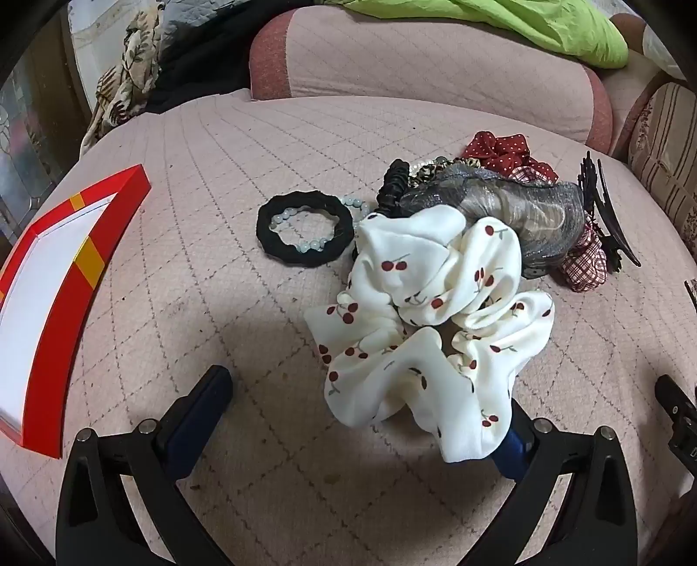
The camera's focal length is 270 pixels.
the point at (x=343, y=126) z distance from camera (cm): 24.9
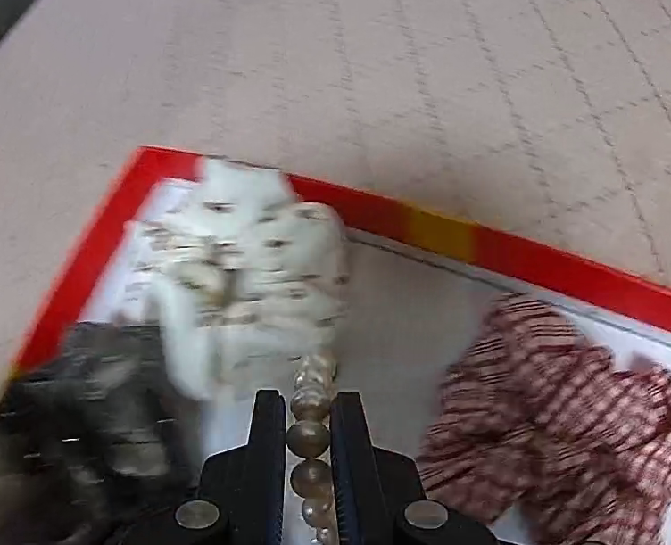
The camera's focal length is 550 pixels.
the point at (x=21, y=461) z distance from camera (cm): 15.2
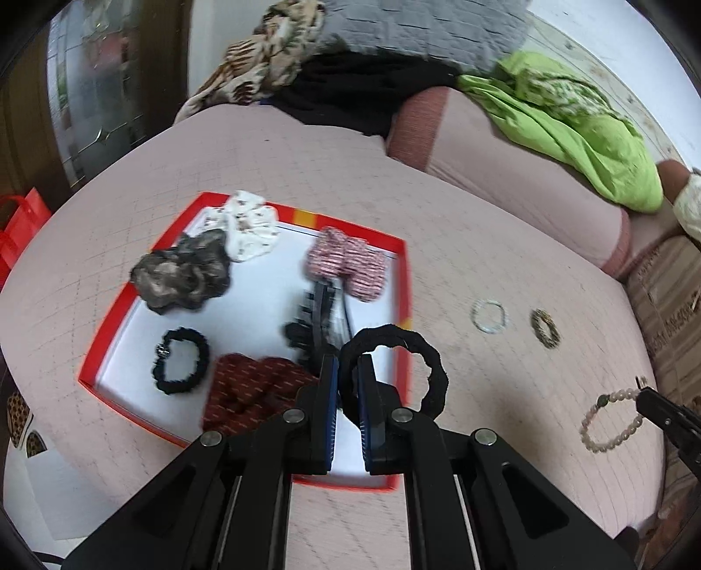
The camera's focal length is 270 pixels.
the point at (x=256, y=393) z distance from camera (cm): 16.2
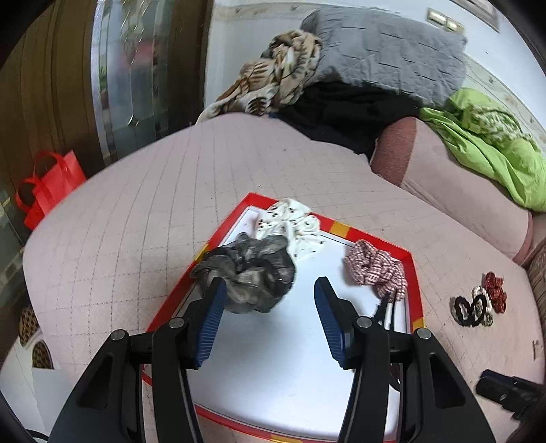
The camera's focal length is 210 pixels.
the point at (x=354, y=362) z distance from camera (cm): 6.2
